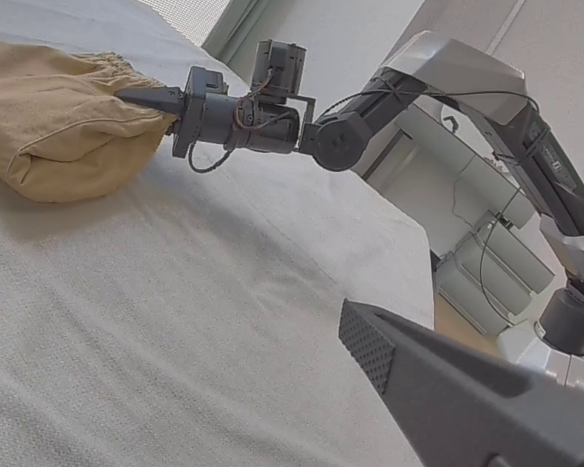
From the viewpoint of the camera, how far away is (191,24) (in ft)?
5.892

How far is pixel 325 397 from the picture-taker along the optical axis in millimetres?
370

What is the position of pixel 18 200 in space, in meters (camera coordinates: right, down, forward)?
(-0.209, -0.016, 0.248)

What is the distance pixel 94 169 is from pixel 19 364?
0.578ft

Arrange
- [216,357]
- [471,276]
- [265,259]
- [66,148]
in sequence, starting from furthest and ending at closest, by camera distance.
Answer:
1. [471,276]
2. [265,259]
3. [216,357]
4. [66,148]

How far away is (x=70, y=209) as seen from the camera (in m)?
0.289

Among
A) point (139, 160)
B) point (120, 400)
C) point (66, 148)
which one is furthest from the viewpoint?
point (139, 160)

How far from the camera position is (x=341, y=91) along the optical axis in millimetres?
2072

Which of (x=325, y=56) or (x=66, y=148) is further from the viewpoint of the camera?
(x=325, y=56)

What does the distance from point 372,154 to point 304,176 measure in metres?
1.922

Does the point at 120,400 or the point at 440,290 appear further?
the point at 440,290

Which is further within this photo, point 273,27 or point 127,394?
point 273,27

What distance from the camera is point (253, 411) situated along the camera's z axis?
29.6 centimetres

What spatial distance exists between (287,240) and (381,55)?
1.795m

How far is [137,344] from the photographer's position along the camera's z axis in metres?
0.259

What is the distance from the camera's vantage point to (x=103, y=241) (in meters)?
0.298

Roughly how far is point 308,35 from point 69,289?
2.125 metres

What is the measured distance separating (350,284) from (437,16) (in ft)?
8.028

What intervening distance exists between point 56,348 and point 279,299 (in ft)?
0.842

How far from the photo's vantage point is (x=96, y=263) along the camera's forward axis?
0.277 metres

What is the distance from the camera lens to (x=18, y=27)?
0.429m

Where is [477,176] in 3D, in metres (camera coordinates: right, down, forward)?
(1.167, -0.298, 2.424)

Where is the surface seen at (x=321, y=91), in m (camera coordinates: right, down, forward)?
(0.189, -0.765, 2.086)
